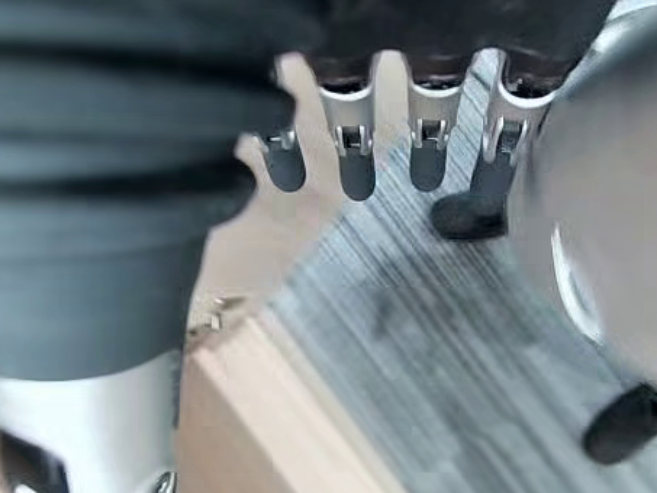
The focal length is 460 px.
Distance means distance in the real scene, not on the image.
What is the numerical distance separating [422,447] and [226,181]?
0.650 metres

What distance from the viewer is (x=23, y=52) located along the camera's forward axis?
4.1 cm

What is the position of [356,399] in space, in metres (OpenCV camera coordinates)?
(0.040, 0.222, 0.645)

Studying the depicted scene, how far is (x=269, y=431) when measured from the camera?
1.933ft

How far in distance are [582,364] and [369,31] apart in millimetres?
630

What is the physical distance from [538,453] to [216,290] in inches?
18.82

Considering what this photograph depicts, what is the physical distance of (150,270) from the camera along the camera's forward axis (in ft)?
0.184

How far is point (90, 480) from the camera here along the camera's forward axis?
6.4 cm

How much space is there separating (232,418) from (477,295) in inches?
14.65

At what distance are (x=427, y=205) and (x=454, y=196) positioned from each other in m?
0.039

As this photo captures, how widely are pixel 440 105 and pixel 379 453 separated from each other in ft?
1.957

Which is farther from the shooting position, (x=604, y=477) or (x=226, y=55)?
(x=604, y=477)

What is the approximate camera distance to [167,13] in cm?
4.5

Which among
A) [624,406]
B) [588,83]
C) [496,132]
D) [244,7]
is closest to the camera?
[244,7]

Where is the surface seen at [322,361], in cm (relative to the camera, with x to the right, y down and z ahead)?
(-0.9, 17.0, 65.8)

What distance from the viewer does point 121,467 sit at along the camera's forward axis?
65mm

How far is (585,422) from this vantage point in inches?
22.76

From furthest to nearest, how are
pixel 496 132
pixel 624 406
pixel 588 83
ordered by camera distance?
pixel 624 406 → pixel 496 132 → pixel 588 83

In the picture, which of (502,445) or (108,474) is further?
(502,445)

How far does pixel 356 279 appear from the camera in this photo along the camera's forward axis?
65.2cm

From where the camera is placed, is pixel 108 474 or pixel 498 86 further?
pixel 498 86

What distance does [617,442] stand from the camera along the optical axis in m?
0.553

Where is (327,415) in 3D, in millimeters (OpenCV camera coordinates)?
(-2, 226, 593)
